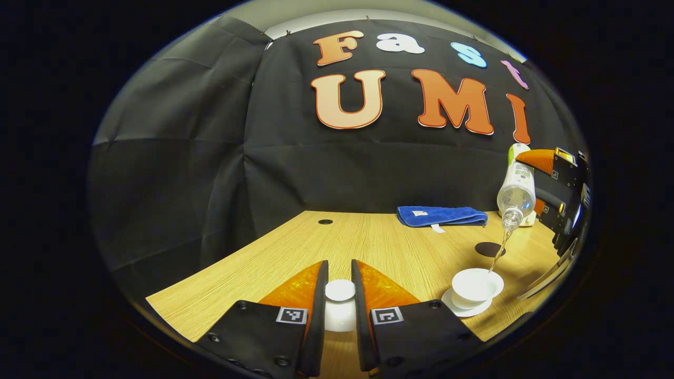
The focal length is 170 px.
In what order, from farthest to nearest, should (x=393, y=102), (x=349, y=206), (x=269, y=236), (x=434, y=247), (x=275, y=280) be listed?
(x=349, y=206) > (x=393, y=102) > (x=269, y=236) > (x=434, y=247) > (x=275, y=280)

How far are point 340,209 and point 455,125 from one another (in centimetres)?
63.9

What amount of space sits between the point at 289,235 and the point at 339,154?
0.390 m

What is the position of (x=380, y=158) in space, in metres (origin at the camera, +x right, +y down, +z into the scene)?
(0.167, -0.149, 0.619)

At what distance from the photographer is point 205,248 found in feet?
1.485

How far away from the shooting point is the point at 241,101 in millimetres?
571

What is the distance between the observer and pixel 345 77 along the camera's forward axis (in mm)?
556

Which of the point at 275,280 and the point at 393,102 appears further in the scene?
the point at 393,102

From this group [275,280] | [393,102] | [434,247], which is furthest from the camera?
[393,102]

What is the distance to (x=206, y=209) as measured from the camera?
1.563 ft

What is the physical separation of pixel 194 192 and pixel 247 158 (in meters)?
0.307

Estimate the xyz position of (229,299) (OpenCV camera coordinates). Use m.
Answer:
(-0.171, 0.193, 0.171)

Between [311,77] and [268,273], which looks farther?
[311,77]

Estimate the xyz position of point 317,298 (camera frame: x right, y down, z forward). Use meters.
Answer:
(-0.012, 0.075, 0.084)

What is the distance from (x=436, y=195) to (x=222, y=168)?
0.867 metres

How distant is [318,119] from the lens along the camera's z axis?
2.053 ft

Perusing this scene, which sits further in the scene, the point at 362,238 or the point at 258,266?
the point at 362,238

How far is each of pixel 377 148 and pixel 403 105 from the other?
0.751 feet

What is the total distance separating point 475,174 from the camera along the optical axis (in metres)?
0.540

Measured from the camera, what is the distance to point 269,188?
710 mm

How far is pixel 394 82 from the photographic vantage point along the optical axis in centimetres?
51.3

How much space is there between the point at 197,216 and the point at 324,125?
2.059 ft

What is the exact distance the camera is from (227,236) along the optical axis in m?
0.566
